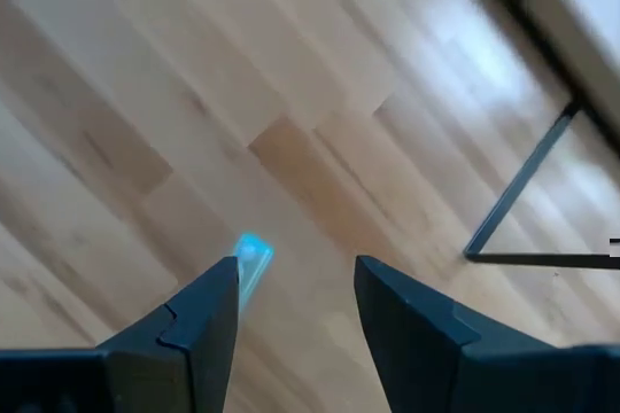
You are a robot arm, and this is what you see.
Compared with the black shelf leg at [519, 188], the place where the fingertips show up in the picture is lower.
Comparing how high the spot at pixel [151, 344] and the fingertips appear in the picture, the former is lower.
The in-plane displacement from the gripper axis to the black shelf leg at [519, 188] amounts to 20 cm to the right and 4 cm down.
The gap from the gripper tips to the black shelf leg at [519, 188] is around 29 cm.
